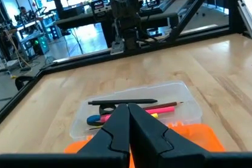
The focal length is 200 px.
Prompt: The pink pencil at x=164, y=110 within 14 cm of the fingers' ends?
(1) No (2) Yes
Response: (1)

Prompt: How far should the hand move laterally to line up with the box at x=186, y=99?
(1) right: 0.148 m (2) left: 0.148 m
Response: (1)

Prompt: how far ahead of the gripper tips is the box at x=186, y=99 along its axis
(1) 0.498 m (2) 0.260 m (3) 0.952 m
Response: (2)

